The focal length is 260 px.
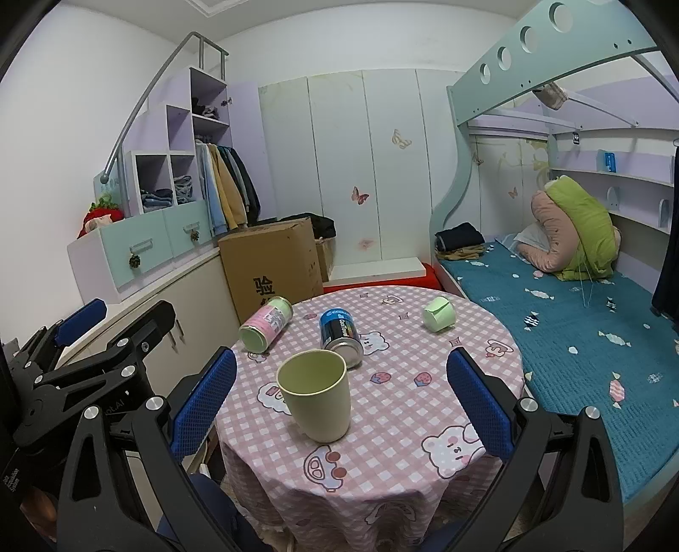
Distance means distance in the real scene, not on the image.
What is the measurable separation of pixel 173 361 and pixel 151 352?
5.10 inches

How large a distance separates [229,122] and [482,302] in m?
2.005

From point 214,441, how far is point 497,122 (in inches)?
106.10

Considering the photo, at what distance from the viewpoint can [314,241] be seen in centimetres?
152.3

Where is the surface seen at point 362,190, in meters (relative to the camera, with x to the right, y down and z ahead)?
(0.164, -0.610, 1.803)

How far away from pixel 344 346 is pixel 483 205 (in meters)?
1.844

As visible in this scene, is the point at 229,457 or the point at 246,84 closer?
the point at 229,457

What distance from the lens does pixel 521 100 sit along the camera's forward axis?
4.484ft

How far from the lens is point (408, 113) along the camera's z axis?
1569 millimetres

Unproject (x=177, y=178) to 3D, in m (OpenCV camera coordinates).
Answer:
(-0.878, -0.531, 1.157)

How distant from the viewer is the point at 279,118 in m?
1.646

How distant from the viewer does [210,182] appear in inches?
51.03

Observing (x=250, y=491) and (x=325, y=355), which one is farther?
(x=250, y=491)

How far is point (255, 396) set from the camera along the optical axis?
1.245 feet

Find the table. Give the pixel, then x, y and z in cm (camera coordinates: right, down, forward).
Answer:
(487, 339), at (27.4, 11.7, 41.9)

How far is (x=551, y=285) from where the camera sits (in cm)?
106.0

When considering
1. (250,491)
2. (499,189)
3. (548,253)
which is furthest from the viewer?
(499,189)

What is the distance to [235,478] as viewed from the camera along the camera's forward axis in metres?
0.331
